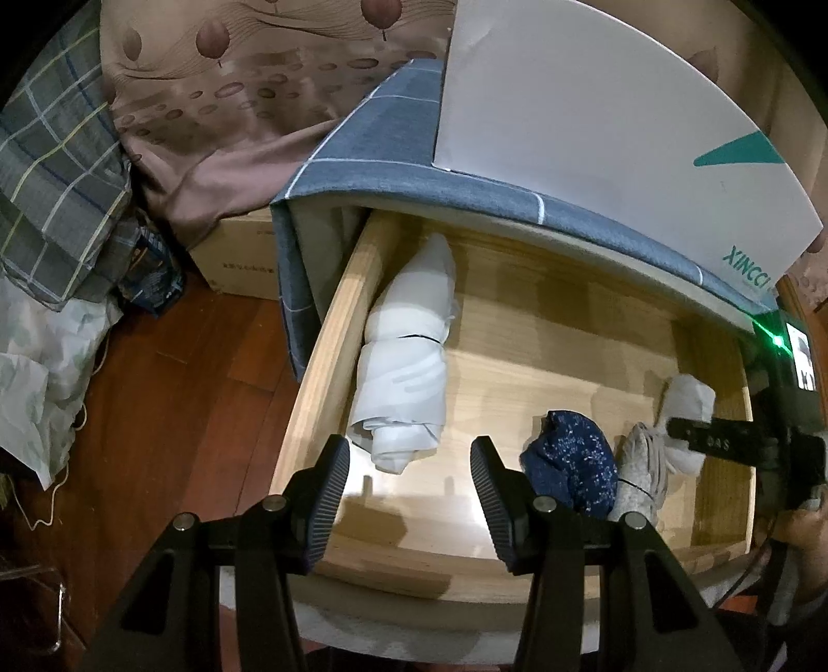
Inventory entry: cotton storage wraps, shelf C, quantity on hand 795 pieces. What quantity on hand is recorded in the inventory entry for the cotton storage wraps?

795 pieces

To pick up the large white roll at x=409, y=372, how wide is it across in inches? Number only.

2.2

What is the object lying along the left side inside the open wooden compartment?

A white wrapped, tied bundle

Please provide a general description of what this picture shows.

Black gripper jaws are positioned over an open wooden drawer holding several rolled or bundled items, beneath a surface draped in blue cloth with a white box on top.

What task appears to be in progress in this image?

Rolled or bundled items appear to be being arranged in a drawer with grippers.

